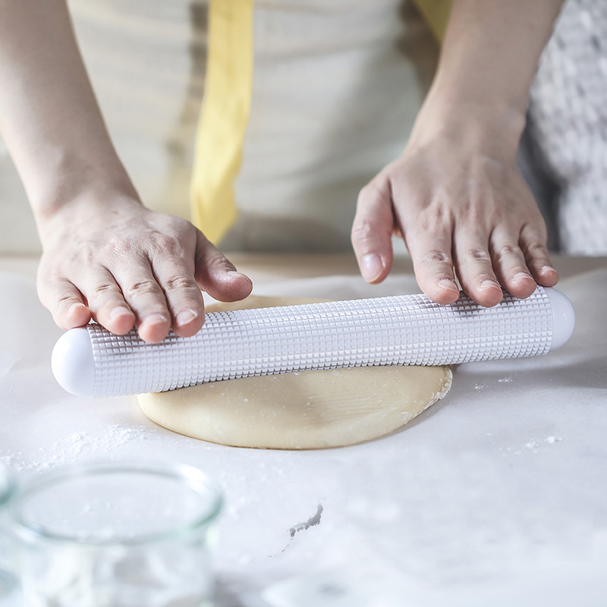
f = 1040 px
From one end to the other, the dough is roughly 0.183 m.
Measured along its longest side, the rolling pin near x=312, y=340 is about 0.321 m.
Edge to edge, the rolling pin near x=312, y=340 spans 0.038 m.
Between the dough and the glass jar rim near x=114, y=468, the one closer to the camera is the glass jar rim.
